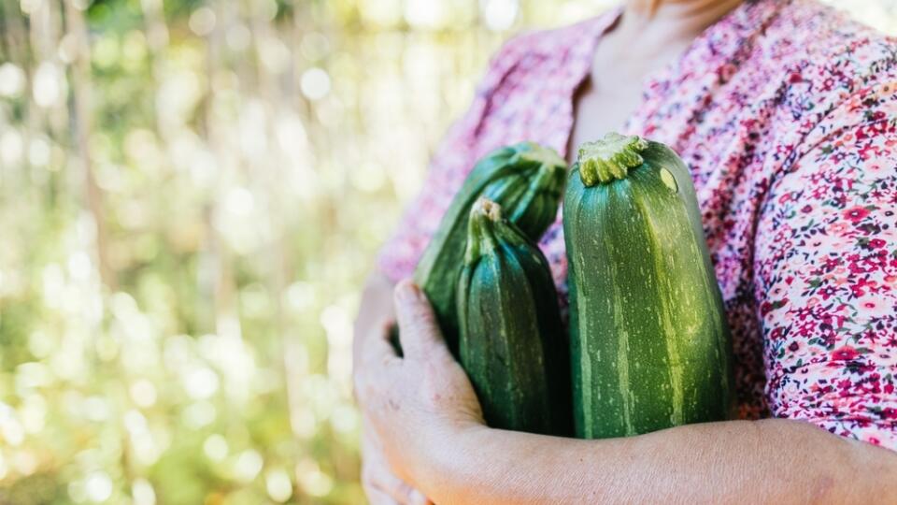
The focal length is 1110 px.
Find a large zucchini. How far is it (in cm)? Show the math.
Position in the image: (642, 294)
Edge pixels: (622, 137), (659, 428)
Apparent span = √((659 - 622)² + (428 - 137)²) = 293 px
True span ≈ 17.3 cm
Distance = focal length × true span / apparent span = 1110 × 17.3 / 293 = 65.5 cm
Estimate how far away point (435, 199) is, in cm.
96.1
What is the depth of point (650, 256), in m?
0.645
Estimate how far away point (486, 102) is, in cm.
97.9
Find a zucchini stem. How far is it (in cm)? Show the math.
Position in the image: (610, 158)
Edge pixels: (579, 171), (647, 141)
Apparent span = √((647 - 579)² + (171 - 141)²) = 74 px
True span ≈ 4.3 cm
Distance = focal length × true span / apparent span = 1110 × 4.3 / 74 = 64.5 cm
